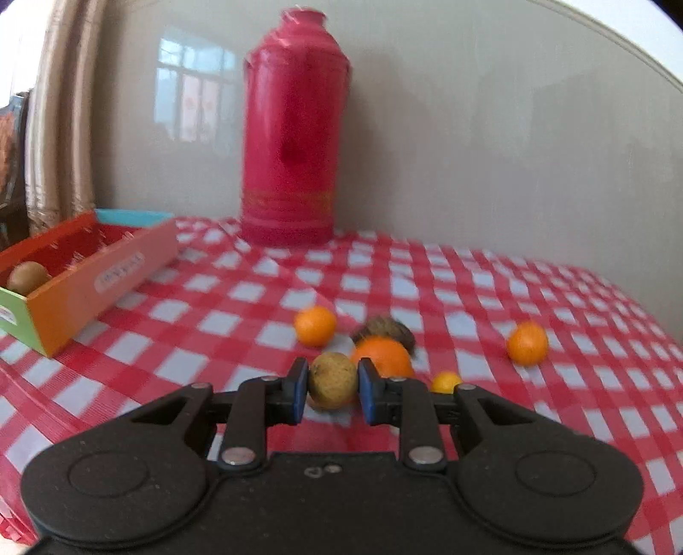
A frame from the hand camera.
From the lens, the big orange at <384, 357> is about 18.6 centimetres away.
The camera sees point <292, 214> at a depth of 41.5 centimetres.
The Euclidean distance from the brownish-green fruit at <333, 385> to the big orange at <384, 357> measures 7.1 centimetres.
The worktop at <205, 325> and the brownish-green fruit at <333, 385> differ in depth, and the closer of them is the brownish-green fruit.
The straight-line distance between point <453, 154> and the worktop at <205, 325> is 46.0 centimetres.
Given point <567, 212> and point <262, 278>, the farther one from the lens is point <567, 212>.
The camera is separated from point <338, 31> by 41.5 centimetres.
